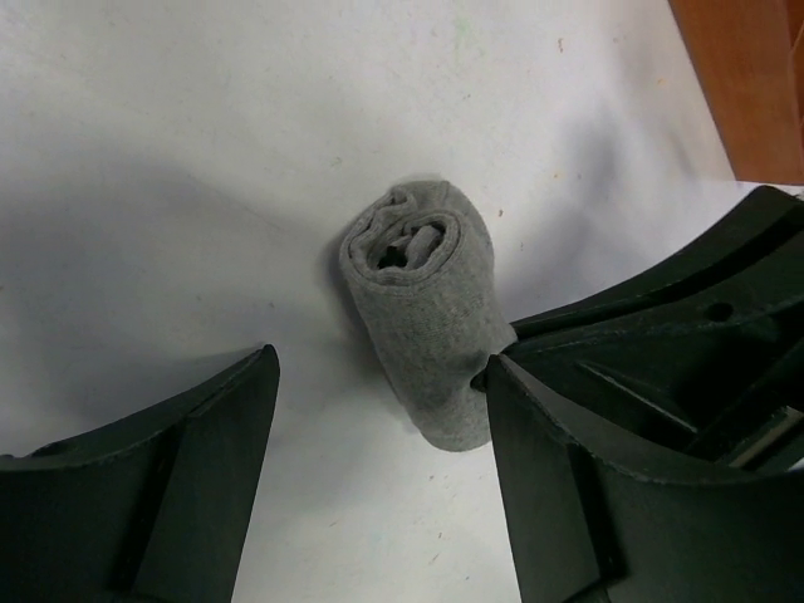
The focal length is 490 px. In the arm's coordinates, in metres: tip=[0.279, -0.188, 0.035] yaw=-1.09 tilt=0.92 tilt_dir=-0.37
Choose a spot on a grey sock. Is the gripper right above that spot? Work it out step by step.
Grey sock: pixel (417, 254)
Where the gripper would land: (329, 338)
Error right in the image ≈ 0.016 m
Error up in the image ≈ 0.031 m
Image right, in the arm's axes = (cos(yaw), sin(yaw)) = (cos(-1.09), sin(-1.09)) = (0.462, -0.887)
Image up, in the arm's axes = (-sin(yaw), cos(yaw)) = (0.887, 0.462)
Move = error right · image right + error up · image up = 0.016 · (0.462, -0.887) + 0.031 · (0.887, 0.462) = (0.035, 0.000) m
Target = tip + move = (0.279, -0.188) + (0.035, 0.000) = (0.314, -0.188) m
Distance to move = √(0.035² + 0.000²) = 0.035 m
Lined up (within 0.02 m)? 0.035 ≥ 0.02, so no
